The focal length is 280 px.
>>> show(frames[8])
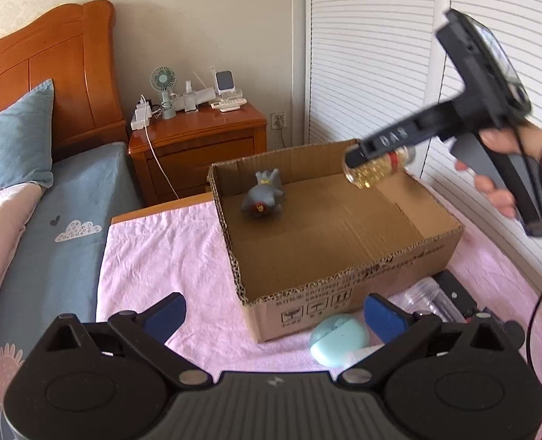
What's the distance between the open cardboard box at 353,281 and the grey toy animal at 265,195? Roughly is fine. 17cm
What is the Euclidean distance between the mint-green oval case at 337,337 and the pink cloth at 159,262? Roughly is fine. 24cm
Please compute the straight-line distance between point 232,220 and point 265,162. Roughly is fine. 10cm
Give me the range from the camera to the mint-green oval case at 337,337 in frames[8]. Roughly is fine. 23cm
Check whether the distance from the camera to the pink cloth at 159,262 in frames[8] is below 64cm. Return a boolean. True
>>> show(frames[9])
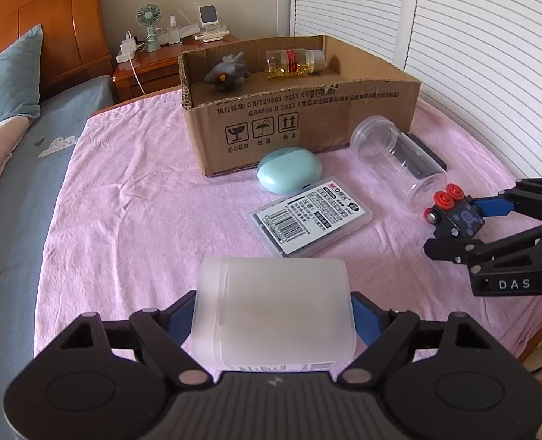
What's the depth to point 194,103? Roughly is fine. 35cm
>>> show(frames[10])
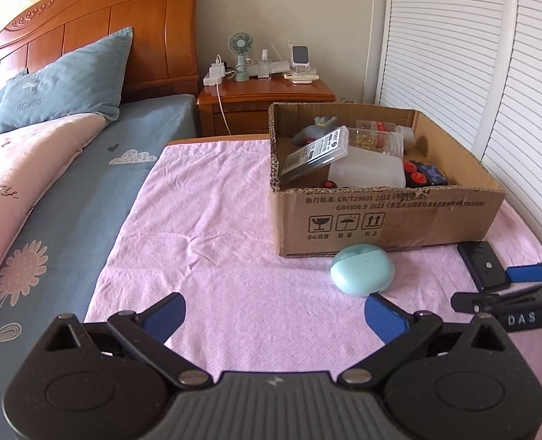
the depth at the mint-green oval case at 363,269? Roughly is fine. 22cm
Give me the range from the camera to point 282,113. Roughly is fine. 41cm
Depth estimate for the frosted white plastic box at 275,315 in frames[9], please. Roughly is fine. 13cm
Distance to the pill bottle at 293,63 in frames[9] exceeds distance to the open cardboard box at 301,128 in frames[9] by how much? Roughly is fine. 12cm
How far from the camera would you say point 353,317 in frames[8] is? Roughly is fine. 25cm
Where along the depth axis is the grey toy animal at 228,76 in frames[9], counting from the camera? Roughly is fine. 33cm
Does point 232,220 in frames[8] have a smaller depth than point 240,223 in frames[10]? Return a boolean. False
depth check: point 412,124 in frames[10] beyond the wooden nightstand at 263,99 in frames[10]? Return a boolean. False
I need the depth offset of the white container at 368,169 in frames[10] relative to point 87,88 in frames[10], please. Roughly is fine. -44cm
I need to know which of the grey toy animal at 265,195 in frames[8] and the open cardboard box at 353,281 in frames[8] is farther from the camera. The grey toy animal
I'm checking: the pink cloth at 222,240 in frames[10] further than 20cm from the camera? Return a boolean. True
